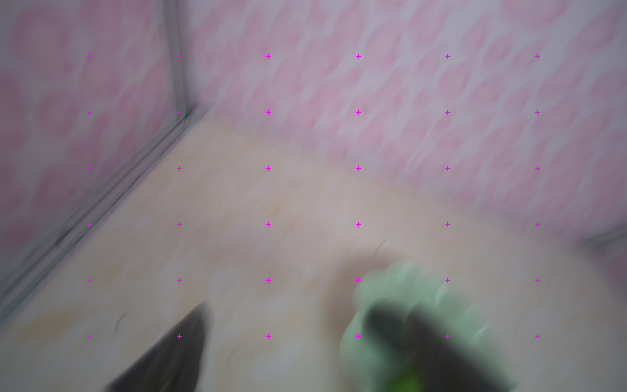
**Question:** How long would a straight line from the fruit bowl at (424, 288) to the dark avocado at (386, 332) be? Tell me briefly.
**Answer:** About 0.096 meters apart.

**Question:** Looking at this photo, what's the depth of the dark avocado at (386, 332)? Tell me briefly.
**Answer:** Approximately 0.290 meters.

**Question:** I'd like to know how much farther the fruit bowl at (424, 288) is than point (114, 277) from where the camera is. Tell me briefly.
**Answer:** Approximately 0.057 meters.

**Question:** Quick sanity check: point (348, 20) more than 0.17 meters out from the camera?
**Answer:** yes

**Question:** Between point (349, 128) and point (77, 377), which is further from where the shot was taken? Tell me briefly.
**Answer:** Point (349, 128) sits farther back.

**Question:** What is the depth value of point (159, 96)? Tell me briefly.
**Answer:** 0.480 meters or so.

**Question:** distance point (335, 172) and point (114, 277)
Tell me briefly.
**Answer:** My estimate is 0.431 meters.

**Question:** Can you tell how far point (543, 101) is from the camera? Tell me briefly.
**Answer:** About 0.442 meters.

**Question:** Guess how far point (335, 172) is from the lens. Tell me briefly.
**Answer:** The depth is 0.532 meters.

